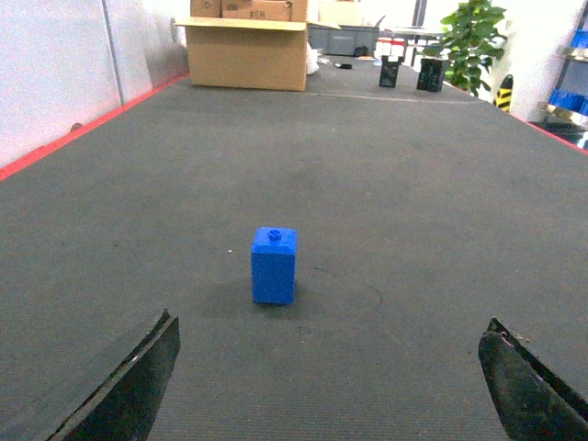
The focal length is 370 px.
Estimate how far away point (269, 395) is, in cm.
30.7
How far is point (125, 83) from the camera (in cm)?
117.3
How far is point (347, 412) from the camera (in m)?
0.297
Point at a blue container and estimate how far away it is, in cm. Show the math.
Position in the image: (274, 243)
Opposite edges: (273, 227), (273, 303)
Size in the image = 303 - 227 = 76 px
Actual size ~ 8.2 cm
Distance = focal length * actual size / size in the image = 370 * 8.2 / 76 = 39.9 cm
